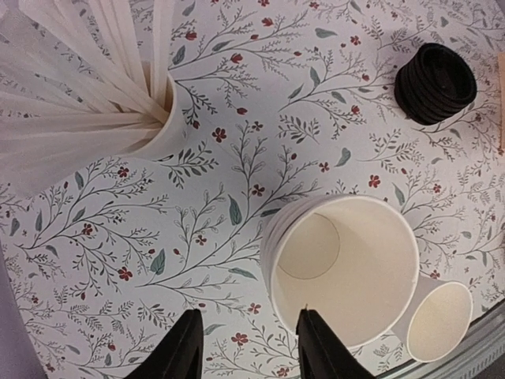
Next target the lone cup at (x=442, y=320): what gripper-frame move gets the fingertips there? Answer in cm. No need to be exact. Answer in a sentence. The move is 21 cm to the right, 14 cm down and 7 cm forward.
